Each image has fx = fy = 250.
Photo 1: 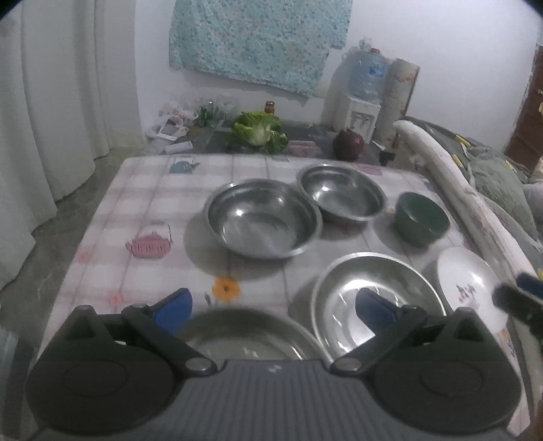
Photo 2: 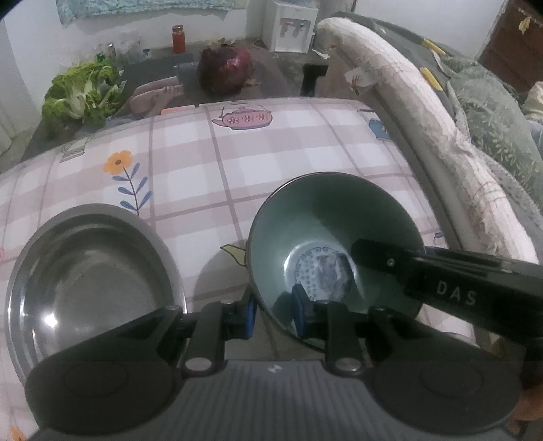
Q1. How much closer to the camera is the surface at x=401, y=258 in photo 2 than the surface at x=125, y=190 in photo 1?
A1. 11.4 inches

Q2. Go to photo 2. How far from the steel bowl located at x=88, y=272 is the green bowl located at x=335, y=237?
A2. 8.2 inches

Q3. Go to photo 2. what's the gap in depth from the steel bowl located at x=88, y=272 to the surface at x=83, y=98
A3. 4.5 inches

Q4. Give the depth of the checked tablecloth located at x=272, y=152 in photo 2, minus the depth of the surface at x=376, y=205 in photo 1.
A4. -6.5 inches

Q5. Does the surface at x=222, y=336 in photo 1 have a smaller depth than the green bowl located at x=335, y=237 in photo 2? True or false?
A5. false

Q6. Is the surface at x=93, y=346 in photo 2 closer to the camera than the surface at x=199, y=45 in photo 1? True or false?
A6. true

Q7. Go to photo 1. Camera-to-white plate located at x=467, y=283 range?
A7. 13.8 inches

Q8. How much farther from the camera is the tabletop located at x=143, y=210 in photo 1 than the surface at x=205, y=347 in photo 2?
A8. 13.0 inches

